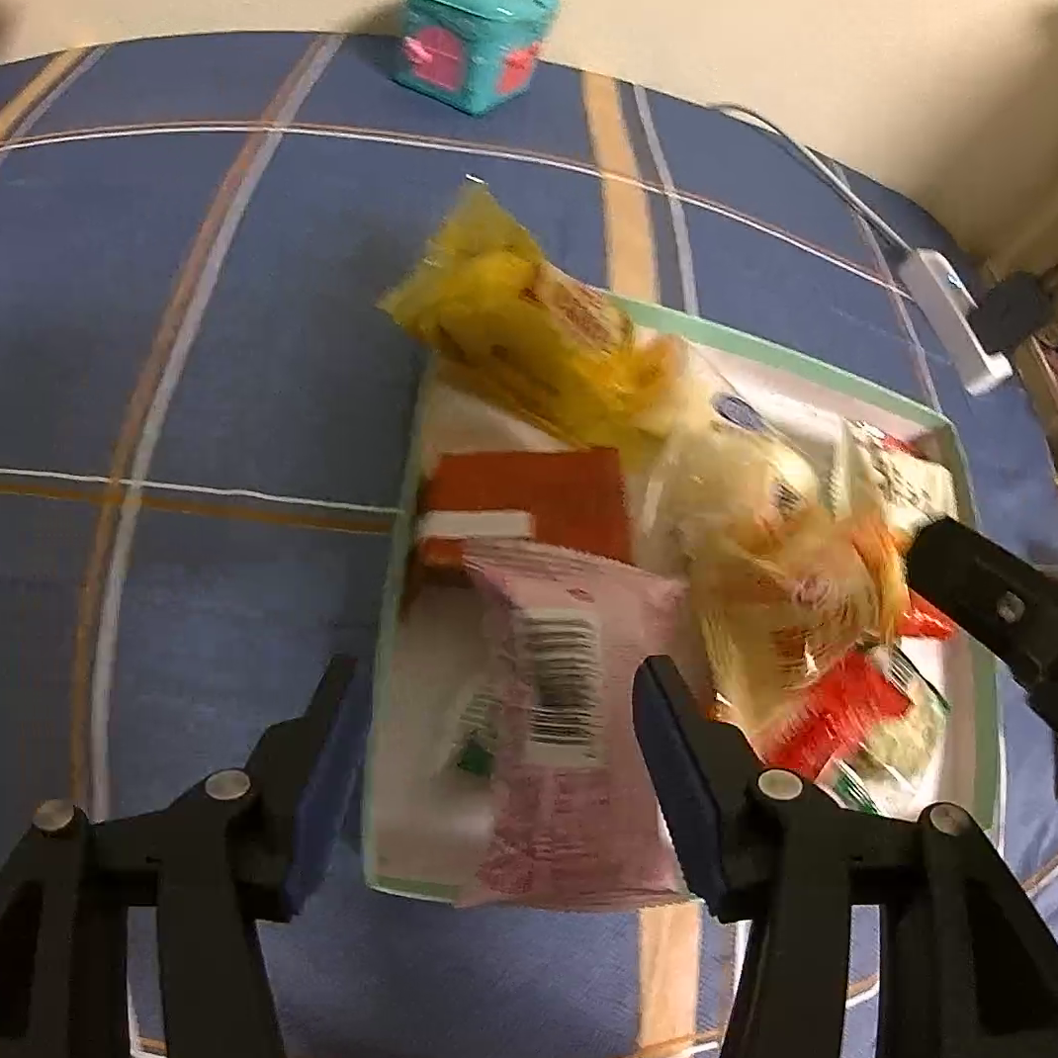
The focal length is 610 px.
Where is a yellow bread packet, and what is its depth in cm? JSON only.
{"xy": [525, 336], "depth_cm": 19.8}
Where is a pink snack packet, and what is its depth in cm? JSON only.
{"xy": [569, 622], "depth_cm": 15.1}
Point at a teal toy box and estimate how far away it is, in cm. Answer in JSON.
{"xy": [476, 24], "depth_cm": 26.5}
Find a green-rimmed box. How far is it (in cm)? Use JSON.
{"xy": [426, 814], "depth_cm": 18.4}
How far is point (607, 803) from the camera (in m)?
0.14
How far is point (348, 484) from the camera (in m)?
0.22
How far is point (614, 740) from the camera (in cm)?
14.0
